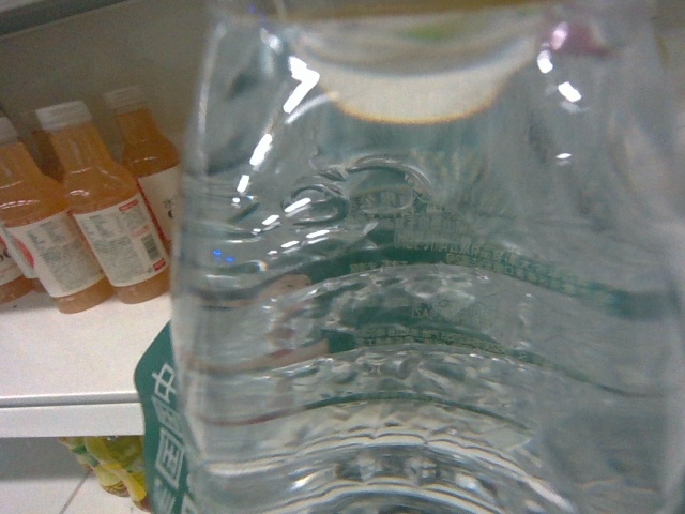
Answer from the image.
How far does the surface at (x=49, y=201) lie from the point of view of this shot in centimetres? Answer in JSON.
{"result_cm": 41.4}
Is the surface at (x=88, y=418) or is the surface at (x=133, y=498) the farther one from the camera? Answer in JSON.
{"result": "surface at (x=133, y=498)"}
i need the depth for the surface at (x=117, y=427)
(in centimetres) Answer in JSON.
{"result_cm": 33.2}
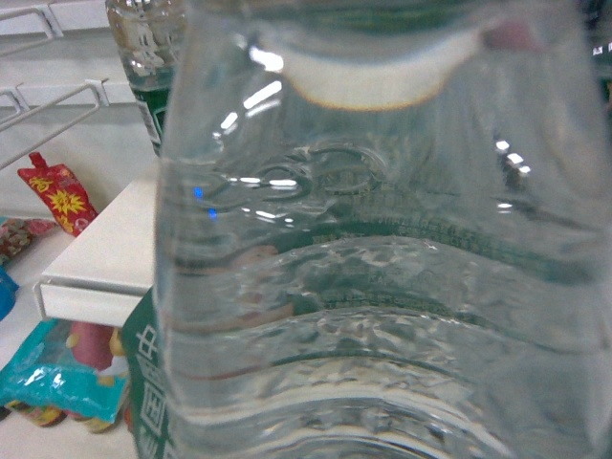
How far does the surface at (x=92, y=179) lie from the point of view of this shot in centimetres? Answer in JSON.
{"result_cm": 70.4}
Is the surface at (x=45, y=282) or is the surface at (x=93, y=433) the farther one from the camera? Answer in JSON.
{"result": "surface at (x=93, y=433)"}
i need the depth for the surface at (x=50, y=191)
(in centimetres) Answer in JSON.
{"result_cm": 67.6}
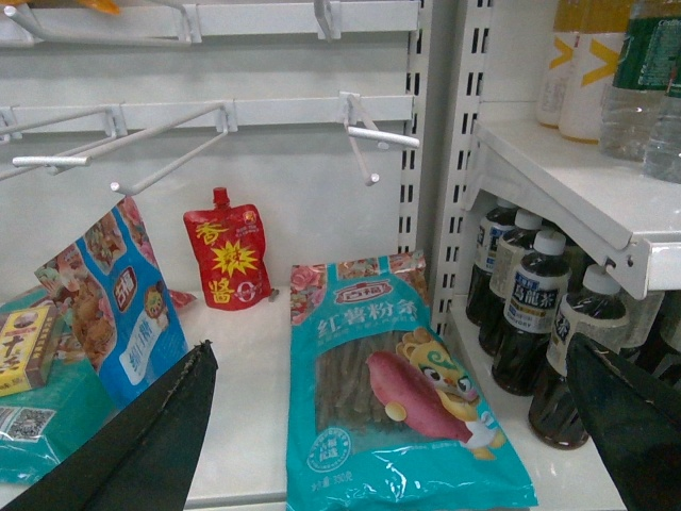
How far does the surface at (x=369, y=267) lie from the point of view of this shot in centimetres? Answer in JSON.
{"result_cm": 63.5}
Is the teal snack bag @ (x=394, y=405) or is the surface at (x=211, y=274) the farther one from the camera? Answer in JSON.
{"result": "surface at (x=211, y=274)"}
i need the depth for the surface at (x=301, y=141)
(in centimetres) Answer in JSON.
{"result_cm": 55.8}
